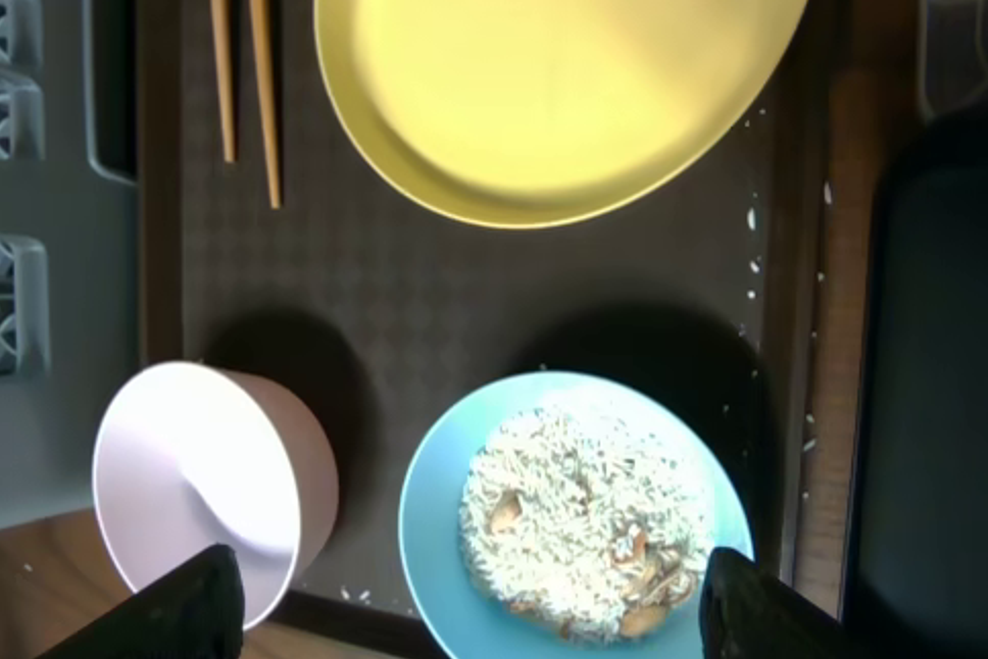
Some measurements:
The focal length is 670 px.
Query: Could you check whether the yellow plate at 531,107 is right or left of the gripper in this image?
(1) right
(2) left
Result: 1
Query: Say the robot moves its gripper 8.3 centimetres forward in the direction it's pointing. Would the fingertips end up short of where they'd be level with the yellow plate at 531,107?
(1) No
(2) Yes
Result: 2
Query: Hey, if I want the gripper to keep clear of the yellow plate at 531,107, should it head down or up in the picture?
(1) down
(2) up
Result: 1
